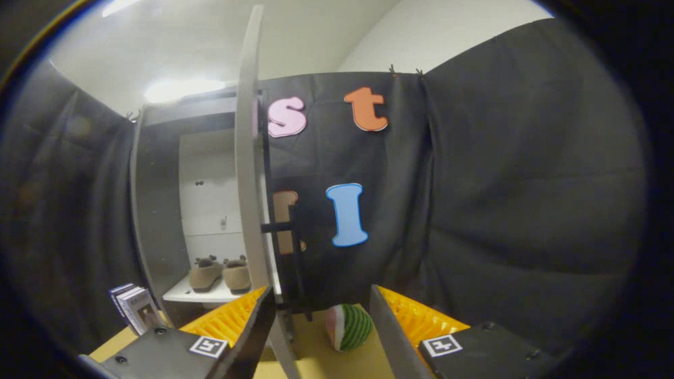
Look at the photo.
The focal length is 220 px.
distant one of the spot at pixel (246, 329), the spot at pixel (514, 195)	the spot at pixel (514, 195)
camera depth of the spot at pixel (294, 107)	101.4 cm
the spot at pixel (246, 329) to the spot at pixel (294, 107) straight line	109.2 cm
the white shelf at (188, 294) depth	43.7 cm
